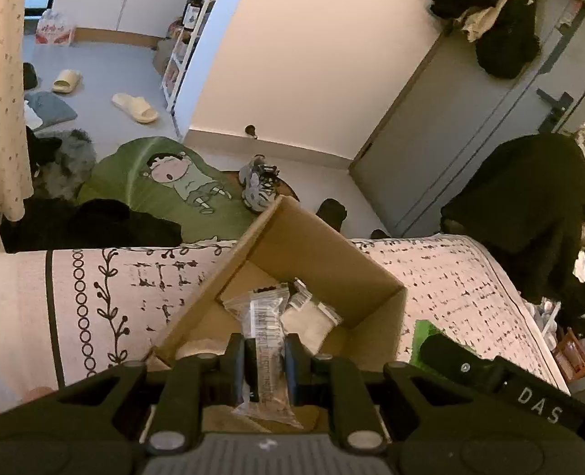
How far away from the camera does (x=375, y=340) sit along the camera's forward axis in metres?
0.296

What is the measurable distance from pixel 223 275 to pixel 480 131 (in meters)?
1.354

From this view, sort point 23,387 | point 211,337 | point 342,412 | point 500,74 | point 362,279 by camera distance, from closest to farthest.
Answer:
point 342,412
point 23,387
point 211,337
point 362,279
point 500,74

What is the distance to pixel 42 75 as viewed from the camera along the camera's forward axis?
115.1 centimetres

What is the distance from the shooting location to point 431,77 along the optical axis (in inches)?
53.90

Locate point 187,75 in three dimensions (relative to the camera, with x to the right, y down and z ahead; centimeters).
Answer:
(-42.2, -67.9, 123.7)

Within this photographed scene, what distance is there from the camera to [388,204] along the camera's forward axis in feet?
5.236

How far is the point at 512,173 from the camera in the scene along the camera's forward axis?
695 millimetres

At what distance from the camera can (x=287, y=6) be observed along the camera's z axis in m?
0.988

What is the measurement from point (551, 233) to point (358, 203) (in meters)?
1.048

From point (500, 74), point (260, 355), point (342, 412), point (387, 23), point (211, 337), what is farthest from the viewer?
point (387, 23)

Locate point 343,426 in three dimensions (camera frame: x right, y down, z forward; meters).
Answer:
(0.012, 0.040, 0.064)

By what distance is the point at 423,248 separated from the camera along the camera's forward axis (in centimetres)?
57.2

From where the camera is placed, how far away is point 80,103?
1135mm

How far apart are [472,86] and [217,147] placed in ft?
3.702

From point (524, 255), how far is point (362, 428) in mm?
799

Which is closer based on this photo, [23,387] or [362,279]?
[23,387]

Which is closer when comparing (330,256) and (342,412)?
(342,412)

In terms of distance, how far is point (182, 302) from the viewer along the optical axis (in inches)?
11.40

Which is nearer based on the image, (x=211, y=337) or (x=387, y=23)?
(x=211, y=337)

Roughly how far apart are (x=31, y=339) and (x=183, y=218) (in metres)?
0.817

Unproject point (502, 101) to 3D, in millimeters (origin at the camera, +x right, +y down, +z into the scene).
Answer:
(863, -565, 1101)

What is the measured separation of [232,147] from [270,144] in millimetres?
177
